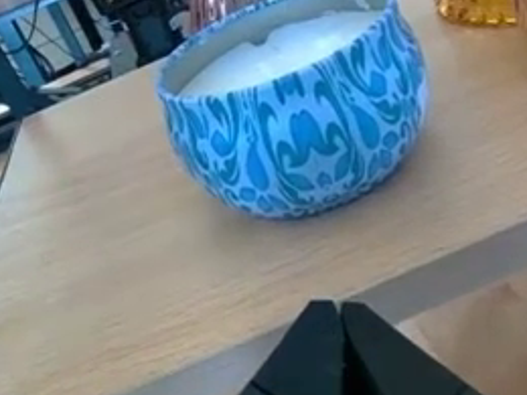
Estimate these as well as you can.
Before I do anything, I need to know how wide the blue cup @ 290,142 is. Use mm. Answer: 57 mm
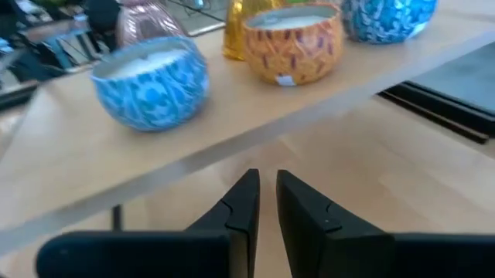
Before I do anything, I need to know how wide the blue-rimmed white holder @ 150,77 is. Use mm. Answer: 56 mm
